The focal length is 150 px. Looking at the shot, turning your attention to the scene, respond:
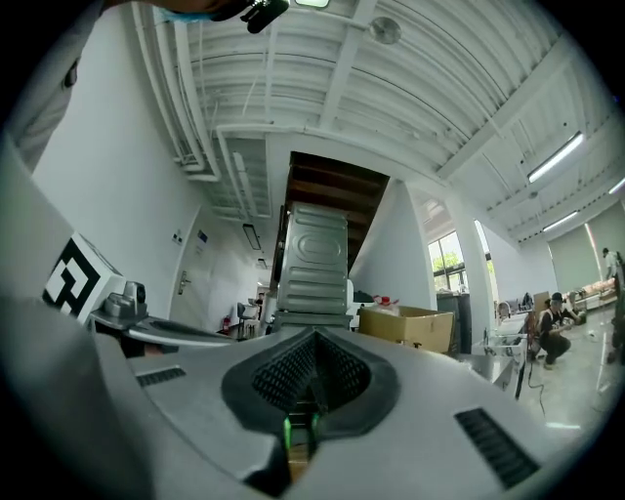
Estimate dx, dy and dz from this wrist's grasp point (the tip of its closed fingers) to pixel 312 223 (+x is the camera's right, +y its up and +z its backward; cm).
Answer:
(-1.5, 27.6, -100.6)

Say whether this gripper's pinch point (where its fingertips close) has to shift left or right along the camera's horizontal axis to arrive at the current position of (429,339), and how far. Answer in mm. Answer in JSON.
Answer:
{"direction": "right", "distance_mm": 746}

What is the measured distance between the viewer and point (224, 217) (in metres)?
2.458

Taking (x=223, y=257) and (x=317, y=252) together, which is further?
(x=223, y=257)

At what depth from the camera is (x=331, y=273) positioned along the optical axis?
1020 millimetres

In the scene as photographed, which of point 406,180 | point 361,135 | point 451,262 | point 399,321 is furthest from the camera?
point 451,262

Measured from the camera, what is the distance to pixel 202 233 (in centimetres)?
203.7

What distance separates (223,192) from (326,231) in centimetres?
205.3

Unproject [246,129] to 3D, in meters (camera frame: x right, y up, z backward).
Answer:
(-0.615, 1.107, -1.027)

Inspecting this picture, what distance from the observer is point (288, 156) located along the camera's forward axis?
140.4 cm

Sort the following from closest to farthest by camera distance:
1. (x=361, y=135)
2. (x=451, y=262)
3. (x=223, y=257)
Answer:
(x=361, y=135), (x=223, y=257), (x=451, y=262)

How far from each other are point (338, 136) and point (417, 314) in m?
1.793

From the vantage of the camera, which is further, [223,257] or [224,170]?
[223,257]

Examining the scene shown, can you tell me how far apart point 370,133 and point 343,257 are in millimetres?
1403

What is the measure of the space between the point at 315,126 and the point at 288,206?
0.987m

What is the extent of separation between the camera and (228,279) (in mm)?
3161

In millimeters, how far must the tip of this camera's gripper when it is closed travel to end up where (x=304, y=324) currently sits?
869

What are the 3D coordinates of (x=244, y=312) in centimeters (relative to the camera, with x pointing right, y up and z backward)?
(-200.2, -170.2, -379.9)

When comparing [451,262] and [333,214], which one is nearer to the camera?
[333,214]

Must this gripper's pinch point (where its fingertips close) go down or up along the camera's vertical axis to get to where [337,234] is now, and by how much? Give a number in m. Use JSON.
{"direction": "up", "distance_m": 0.189}

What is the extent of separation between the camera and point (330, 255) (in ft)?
3.488

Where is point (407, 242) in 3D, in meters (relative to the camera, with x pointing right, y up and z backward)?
(1.017, 0.106, -1.461)

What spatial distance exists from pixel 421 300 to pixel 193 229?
9.713 feet

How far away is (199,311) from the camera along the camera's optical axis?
204.0 cm

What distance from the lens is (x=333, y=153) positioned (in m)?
1.355

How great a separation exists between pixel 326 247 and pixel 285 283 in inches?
15.42

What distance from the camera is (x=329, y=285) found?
99.0 cm
